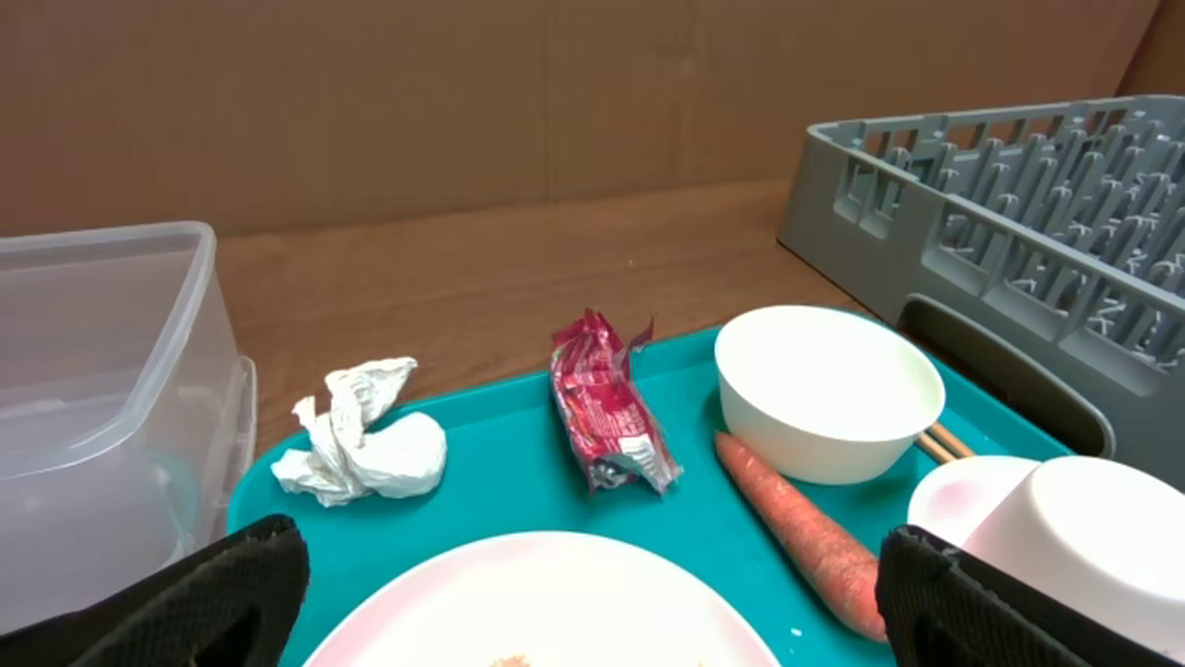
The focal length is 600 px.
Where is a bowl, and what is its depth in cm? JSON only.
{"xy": [834, 391], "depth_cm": 34.9}
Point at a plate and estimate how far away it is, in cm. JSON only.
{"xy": [545, 599], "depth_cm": 25.0}
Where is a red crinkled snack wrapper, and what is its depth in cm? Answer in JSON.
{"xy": [619, 447], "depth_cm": 32.2}
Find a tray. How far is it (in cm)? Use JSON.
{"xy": [511, 490], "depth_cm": 31.1}
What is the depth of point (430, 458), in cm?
29.7
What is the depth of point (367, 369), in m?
0.32
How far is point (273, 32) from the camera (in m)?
0.48
